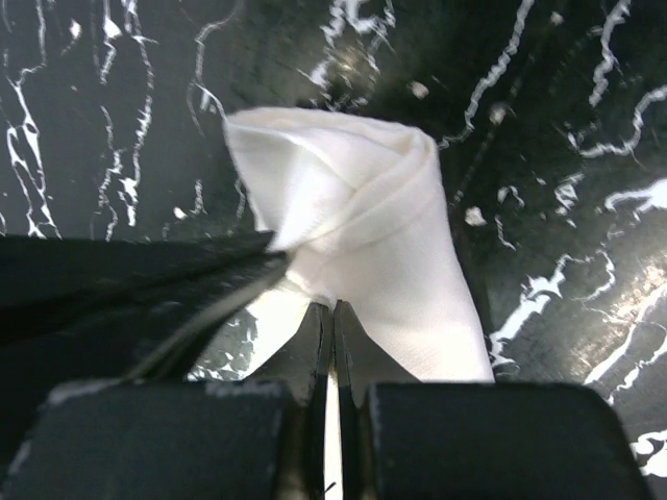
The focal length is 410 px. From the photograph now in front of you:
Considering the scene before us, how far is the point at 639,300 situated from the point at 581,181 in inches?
1.85

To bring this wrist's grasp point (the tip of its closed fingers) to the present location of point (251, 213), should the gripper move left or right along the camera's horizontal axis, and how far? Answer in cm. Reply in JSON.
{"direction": "left", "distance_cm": 3.7}

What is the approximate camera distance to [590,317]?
0.480ft

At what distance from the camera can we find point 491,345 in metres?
0.165

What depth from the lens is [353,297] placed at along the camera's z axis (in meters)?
0.138

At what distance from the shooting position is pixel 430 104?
0.453 ft

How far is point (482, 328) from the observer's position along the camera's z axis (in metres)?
0.164

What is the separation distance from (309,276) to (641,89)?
0.372 ft

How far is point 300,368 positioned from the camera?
0.273 feet

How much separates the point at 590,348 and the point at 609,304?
0.064 ft

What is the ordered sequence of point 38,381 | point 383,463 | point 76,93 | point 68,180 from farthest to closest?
point 68,180 → point 76,93 → point 38,381 → point 383,463

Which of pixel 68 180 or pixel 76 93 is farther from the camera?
pixel 68 180

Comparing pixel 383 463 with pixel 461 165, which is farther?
pixel 461 165

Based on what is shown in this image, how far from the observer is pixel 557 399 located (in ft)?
0.109

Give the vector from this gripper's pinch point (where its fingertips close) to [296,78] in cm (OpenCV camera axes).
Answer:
(-1.4, -8.5, 0.2)

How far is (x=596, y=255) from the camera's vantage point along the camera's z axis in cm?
13.8

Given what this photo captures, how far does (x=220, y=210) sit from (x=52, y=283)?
112 millimetres

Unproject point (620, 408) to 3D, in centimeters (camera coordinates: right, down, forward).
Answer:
(10.9, 6.0, 15.6)

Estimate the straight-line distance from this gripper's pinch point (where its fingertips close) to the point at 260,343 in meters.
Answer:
0.080

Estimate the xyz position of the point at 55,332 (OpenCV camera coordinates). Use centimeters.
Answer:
(-5.3, 1.5, 7.6)

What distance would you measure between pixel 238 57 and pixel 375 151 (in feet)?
0.241

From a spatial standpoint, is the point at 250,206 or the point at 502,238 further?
the point at 250,206

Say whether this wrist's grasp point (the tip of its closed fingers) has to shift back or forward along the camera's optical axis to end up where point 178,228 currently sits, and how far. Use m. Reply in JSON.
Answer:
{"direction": "forward", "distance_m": 0.053}

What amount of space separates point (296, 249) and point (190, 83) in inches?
3.54

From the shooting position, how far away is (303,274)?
5.38 inches

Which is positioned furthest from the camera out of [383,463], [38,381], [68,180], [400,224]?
[68,180]

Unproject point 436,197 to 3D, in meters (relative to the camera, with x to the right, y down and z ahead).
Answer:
(0.033, -0.019, 0.136)
